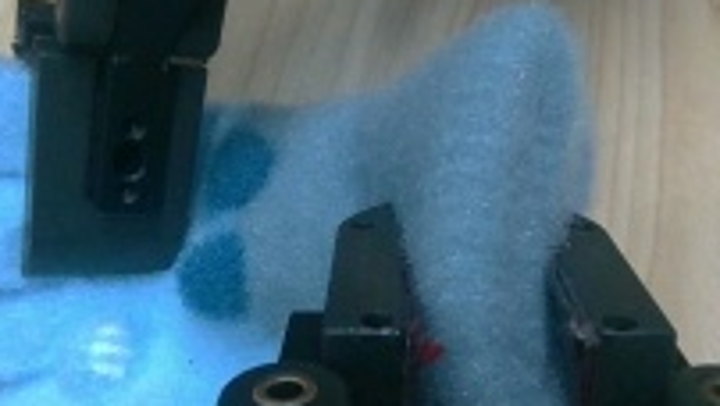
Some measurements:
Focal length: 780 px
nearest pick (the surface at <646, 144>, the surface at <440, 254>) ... surface at <440, 254>
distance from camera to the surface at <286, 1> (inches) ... 8.4
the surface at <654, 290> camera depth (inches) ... 5.8
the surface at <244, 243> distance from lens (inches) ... 4.0
